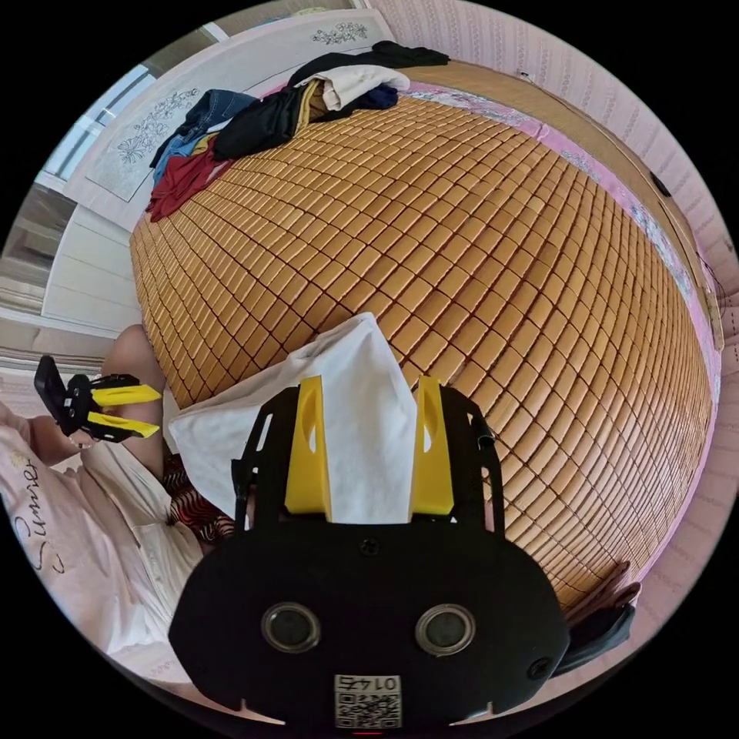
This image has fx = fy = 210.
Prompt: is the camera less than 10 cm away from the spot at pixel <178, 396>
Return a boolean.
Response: false

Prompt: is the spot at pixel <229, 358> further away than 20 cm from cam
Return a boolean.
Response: true

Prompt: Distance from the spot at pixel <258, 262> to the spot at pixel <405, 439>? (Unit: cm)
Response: 29.1 cm or so.

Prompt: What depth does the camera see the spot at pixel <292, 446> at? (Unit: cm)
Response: I'd say 7.5 cm.

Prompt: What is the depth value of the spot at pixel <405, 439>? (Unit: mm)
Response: Maybe 199 mm.

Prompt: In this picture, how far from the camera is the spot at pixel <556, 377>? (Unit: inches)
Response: Roughly 7.3 in.

